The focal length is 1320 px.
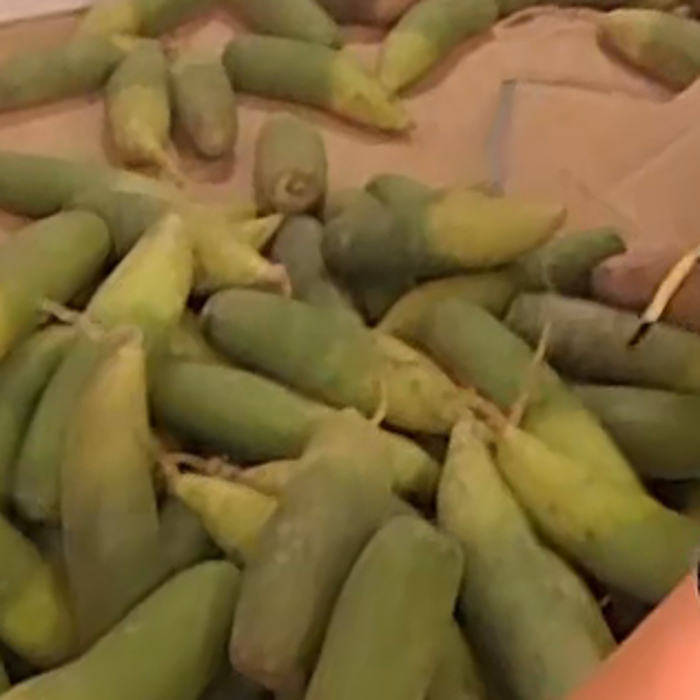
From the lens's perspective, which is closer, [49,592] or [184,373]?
[49,592]

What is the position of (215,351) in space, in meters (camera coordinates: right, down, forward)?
(-0.091, 0.001, 0.883)

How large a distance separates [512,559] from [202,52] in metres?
0.764

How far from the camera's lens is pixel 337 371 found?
858 millimetres

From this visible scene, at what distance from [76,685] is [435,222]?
1.514 feet

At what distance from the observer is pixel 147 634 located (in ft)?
2.226

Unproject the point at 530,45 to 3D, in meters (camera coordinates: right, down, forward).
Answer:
(0.196, -0.337, 1.497)

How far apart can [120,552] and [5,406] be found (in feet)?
0.529

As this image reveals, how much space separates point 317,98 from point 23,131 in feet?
0.978

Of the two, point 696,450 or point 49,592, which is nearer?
point 49,592

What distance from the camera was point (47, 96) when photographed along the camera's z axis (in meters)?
1.315

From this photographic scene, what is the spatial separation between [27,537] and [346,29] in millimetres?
844

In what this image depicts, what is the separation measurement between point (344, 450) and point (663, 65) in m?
0.858

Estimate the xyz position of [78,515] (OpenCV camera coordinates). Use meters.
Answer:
(-0.149, 0.091, 0.714)

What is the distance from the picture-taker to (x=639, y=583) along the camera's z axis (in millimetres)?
799

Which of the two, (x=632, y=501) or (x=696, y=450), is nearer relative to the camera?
(x=632, y=501)

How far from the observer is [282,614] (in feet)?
2.167

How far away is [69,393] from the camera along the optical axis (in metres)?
0.806

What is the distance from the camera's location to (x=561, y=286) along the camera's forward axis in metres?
0.979

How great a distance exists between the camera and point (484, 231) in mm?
974

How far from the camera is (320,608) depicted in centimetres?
65.9
